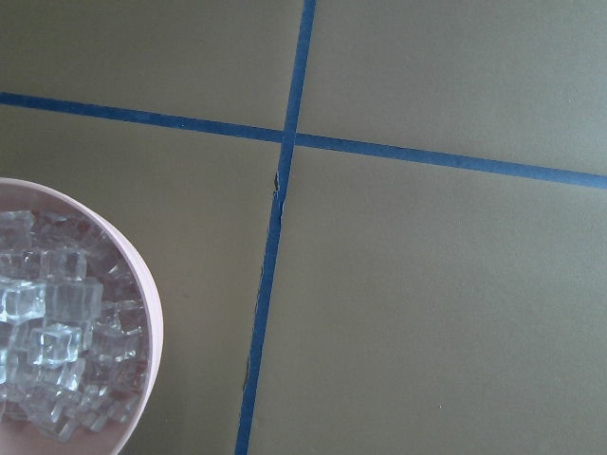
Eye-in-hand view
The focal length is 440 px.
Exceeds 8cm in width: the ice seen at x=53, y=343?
nope
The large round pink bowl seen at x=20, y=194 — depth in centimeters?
28.8cm
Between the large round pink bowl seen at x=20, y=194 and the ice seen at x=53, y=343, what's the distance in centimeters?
10.2cm
